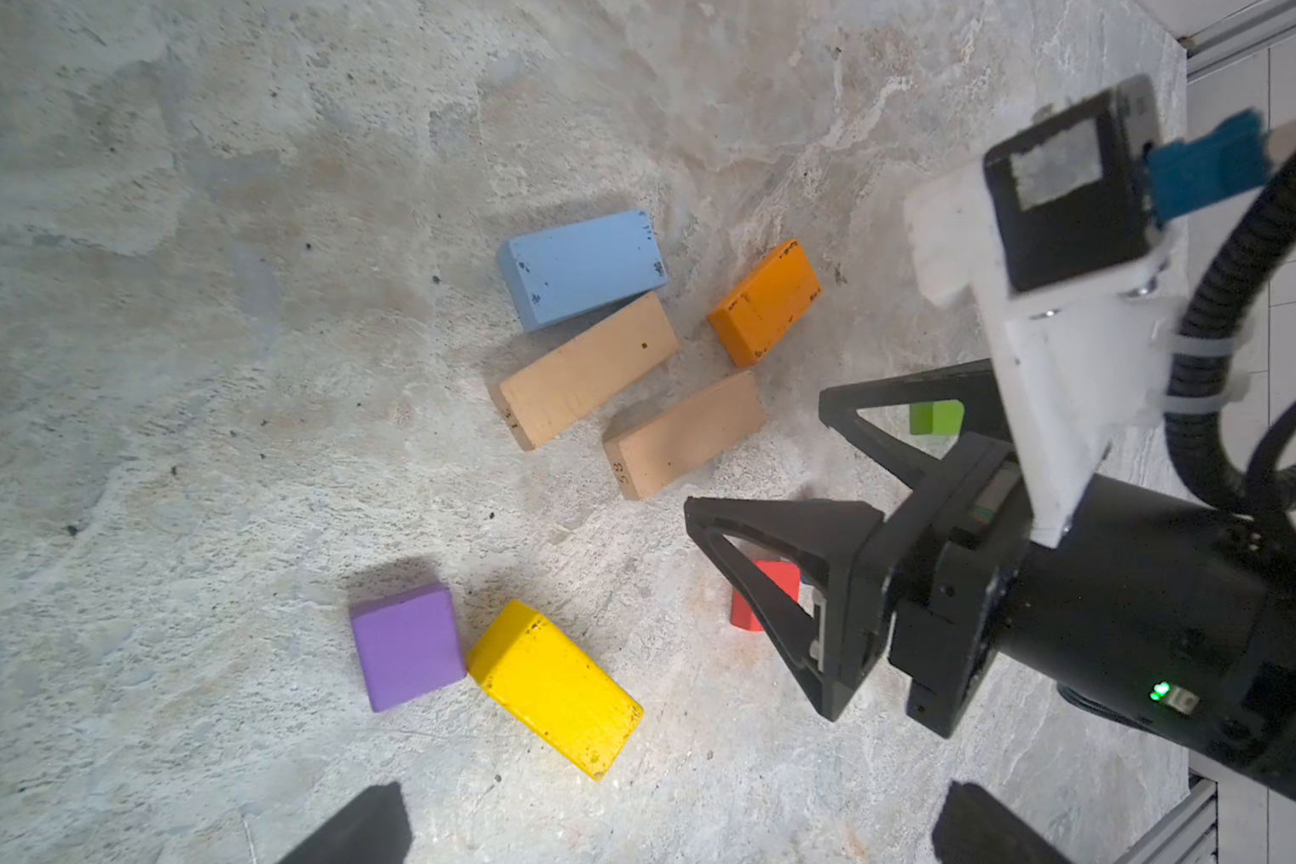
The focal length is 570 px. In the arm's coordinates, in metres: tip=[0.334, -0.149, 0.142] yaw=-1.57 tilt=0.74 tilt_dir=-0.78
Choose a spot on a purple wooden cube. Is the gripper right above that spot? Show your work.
Purple wooden cube: at (408, 646)
Going straight down, the gripper lands at: (483, 665)
Gap right in the image ≈ -0.021 m
Gap up in the image ≈ 0.007 m
Image right, in the arm's axes = (cos(yaw), sin(yaw)) = (cos(-1.57), sin(-1.57)) = (0.001, -1.000)
Image up, in the arm's axes = (-sin(yaw), cos(yaw)) = (1.000, 0.001)
Move = gap right * image right + gap up * image up = -0.021 * (0.001, -1.000) + 0.007 * (1.000, 0.001) = (0.007, 0.021) m
New position = tip + move = (0.334, -0.149) + (0.007, 0.021) = (0.341, -0.128) m
Distance to move = sqrt(0.007^2 + 0.021^2) = 0.022 m
Lined up (within 0.02 m)? 0.022 >= 0.02, so no
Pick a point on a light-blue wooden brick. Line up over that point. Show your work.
Light-blue wooden brick: at (585, 266)
Going straight down, the gripper lands at: (483, 665)
Gap right in the image ≈ 0.037 m
Gap up in the image ≈ 0.132 m
Image right, in the arm's axes = (cos(yaw), sin(yaw)) = (cos(-1.57), sin(-1.57)) = (0.001, -1.000)
Image up, in the arm's axes = (-sin(yaw), cos(yaw)) = (1.000, 0.001)
Move = gap right * image right + gap up * image up = 0.037 * (0.001, -1.000) + 0.132 * (1.000, 0.001) = (0.132, -0.037) m
New position = tip + move = (0.334, -0.149) + (0.132, -0.037) = (0.466, -0.186) m
Distance to move = sqrt(0.132^2 + (-0.037)^2) = 0.137 m
Lined up before the move (within 0.02 m)? 0.137 >= 0.02, so no
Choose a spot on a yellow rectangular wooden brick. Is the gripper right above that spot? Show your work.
Yellow rectangular wooden brick: at (534, 671)
Going straight down, the gripper lands at: (483, 665)
Gap right in the image ≈ 0.015 m
Gap up in the image ≈ -0.003 m
Image right, in the arm's axes = (cos(yaw), sin(yaw)) = (cos(-1.57), sin(-1.57)) = (0.001, -1.000)
Image up, in the arm's axes = (-sin(yaw), cos(yaw)) = (1.000, 0.001)
Move = gap right * image right + gap up * image up = 0.015 * (0.001, -1.000) + (-0.003) * (1.000, 0.001) = (-0.003, -0.015) m
New position = tip + move = (0.334, -0.149) + (-0.003, -0.015) = (0.331, -0.164) m
Distance to move = sqrt((-0.003)^2 + (-0.015)^2) = 0.015 m
Lined up (within 0.02 m)? 0.015 < 0.02, so yes
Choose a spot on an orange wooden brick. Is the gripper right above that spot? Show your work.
Orange wooden brick: at (778, 291)
Going straight down, the gripper lands at: (483, 665)
Gap right in the image ≈ 0.134 m
Gap up in the image ≈ 0.141 m
Image right, in the arm's axes = (cos(yaw), sin(yaw)) = (cos(-1.57), sin(-1.57)) = (0.001, -1.000)
Image up, in the arm's axes = (-sin(yaw), cos(yaw)) = (1.000, 0.001)
Move = gap right * image right + gap up * image up = 0.134 * (0.001, -1.000) + 0.141 * (1.000, 0.001) = (0.141, -0.134) m
New position = tip + move = (0.334, -0.149) + (0.141, -0.134) = (0.475, -0.283) m
Distance to move = sqrt(0.141^2 + (-0.134)^2) = 0.195 m
Lined up (within 0.02 m)? 0.195 >= 0.02, so no
